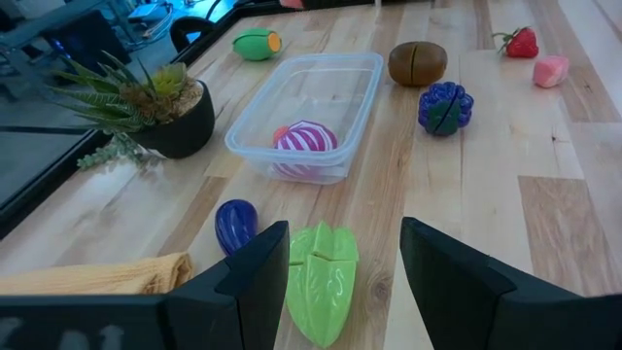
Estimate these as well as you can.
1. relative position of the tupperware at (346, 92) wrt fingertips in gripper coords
Right: 3.0 centimetres, up: 2.1 centimetres, forward: 31.9 centimetres
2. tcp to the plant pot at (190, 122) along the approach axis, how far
24.0 centimetres
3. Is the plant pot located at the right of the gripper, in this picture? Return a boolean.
False
